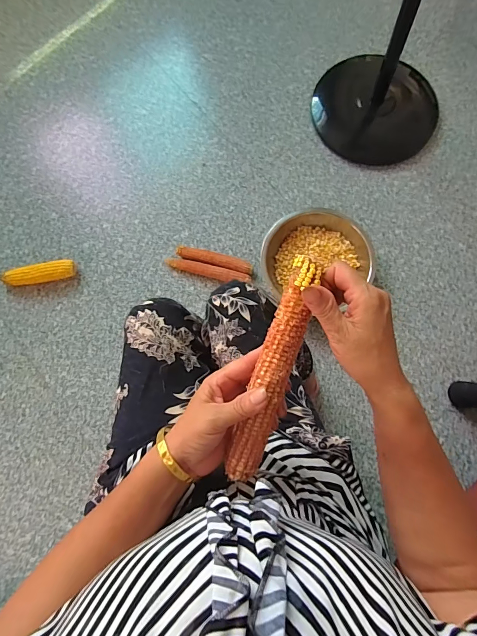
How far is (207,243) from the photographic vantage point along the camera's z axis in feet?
3.225

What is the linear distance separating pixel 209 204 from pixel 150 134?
297mm

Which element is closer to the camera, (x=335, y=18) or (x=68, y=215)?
(x=68, y=215)

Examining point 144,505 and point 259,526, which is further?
point 144,505

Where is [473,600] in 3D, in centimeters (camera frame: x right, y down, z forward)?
(18.8, 22.4, 28.9)

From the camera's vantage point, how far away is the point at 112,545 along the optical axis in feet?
1.015

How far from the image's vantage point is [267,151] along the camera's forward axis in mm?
1037

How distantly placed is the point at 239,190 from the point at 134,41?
2.131ft

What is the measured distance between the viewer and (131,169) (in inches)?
41.05

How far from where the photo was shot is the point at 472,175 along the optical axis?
0.997m

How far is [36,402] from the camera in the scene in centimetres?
90.9

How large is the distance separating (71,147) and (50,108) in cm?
16.2

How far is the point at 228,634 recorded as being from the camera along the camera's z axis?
188mm

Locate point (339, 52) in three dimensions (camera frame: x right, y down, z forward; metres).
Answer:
(0.324, -0.853, 1.101)

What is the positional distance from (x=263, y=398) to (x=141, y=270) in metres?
0.752

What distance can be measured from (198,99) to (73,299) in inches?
28.48

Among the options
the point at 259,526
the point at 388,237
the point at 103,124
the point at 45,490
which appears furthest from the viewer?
the point at 103,124

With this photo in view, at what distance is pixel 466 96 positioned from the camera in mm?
1046

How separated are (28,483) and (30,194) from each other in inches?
30.45

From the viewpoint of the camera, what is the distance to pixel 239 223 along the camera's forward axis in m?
0.995

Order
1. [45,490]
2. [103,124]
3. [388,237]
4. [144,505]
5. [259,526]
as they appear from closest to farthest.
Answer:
[259,526] < [144,505] < [45,490] < [388,237] < [103,124]

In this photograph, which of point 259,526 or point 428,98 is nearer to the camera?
point 259,526

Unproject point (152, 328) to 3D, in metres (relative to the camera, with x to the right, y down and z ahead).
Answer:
(-0.130, 0.014, 0.545)
